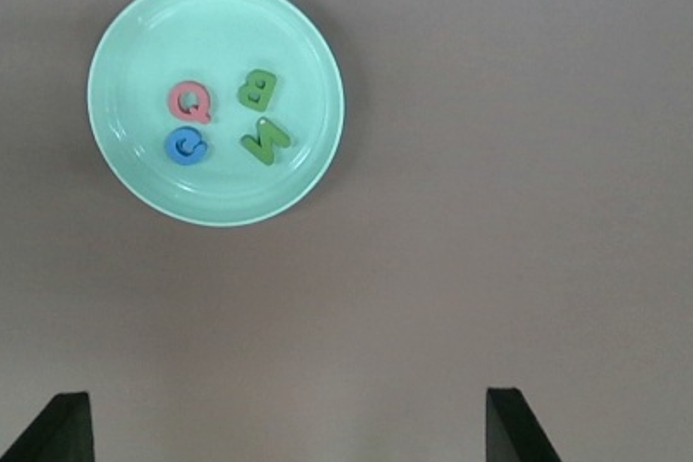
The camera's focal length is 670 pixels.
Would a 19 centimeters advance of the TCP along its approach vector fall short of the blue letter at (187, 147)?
yes

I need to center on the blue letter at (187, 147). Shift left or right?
left

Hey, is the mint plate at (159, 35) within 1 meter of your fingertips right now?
yes

